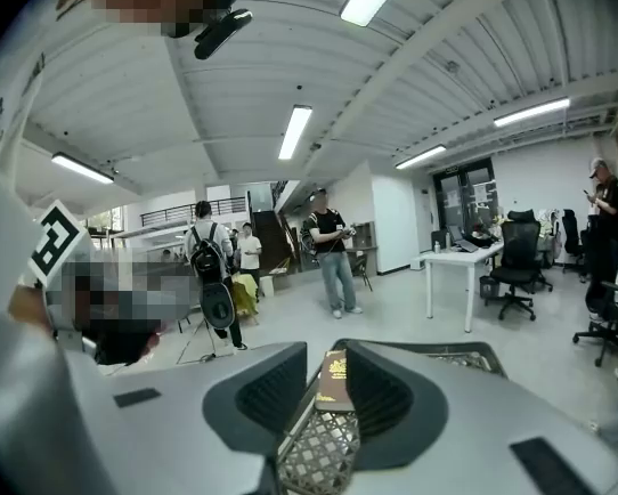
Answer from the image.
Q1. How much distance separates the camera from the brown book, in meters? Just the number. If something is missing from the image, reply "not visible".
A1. 0.4

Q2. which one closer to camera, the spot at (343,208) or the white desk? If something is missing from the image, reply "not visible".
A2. white desk

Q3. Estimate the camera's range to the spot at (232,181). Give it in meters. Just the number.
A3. 3.6

